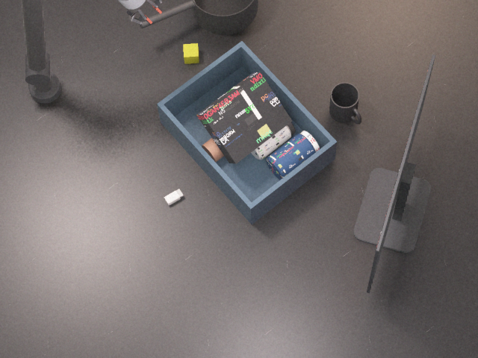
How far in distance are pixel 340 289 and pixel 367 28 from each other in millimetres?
788

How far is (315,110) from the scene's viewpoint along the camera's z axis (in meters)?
3.606

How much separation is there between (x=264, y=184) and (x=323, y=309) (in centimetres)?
38.7

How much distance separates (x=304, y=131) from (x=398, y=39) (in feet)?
1.398

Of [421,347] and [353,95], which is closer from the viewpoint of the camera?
[421,347]

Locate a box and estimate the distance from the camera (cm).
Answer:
(244, 118), 342.3 cm

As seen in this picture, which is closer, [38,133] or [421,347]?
[421,347]

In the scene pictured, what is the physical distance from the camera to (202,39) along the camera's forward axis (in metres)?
3.701

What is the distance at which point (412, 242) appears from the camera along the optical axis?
135.45 inches

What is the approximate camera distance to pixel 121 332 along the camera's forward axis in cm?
337.8

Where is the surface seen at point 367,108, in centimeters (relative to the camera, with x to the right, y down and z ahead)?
(35.9, -19.8, 360.5)

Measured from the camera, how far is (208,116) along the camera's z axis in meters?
3.391

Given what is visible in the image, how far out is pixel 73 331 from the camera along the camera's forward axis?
338.3 cm

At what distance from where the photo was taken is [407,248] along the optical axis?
3434mm

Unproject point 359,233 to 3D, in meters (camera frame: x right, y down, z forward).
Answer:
(0.324, 0.147, 3.454)

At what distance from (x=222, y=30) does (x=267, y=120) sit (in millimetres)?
375

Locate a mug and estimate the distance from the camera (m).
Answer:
(344, 103), 3.608 m

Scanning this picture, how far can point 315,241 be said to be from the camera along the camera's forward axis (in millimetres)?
3460
